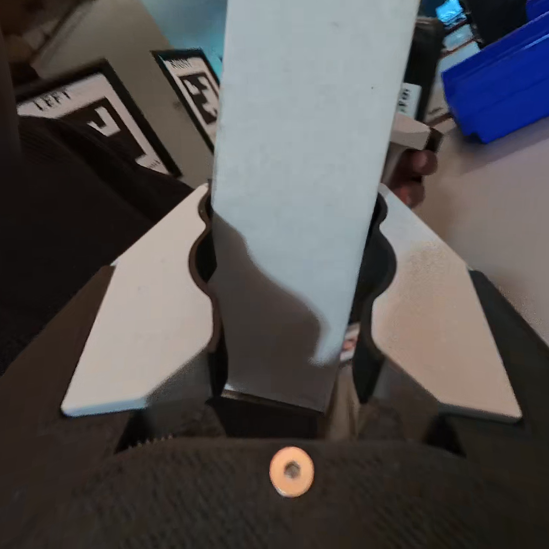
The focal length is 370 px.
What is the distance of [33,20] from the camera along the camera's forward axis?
4.112 metres

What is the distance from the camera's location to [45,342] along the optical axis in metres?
0.078

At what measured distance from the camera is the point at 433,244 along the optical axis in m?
0.097

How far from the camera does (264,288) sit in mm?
127

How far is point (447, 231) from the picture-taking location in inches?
15.18

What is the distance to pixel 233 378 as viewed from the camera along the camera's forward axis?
0.482 feet

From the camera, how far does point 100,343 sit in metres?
0.077

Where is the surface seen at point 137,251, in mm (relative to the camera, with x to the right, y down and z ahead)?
(-35, -7, 98)

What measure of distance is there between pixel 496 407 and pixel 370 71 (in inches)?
3.19

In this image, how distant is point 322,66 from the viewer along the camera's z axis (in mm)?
91

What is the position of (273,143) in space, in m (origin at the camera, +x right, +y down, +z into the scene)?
(0.000, -0.038, 0.103)

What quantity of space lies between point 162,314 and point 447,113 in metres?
0.844

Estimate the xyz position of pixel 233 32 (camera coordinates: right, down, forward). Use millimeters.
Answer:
(-11, -65, 90)

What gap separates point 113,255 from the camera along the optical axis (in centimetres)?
33.8

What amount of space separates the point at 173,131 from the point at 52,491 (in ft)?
14.985

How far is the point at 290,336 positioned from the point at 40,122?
38.7 cm

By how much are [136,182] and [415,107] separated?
30.6cm
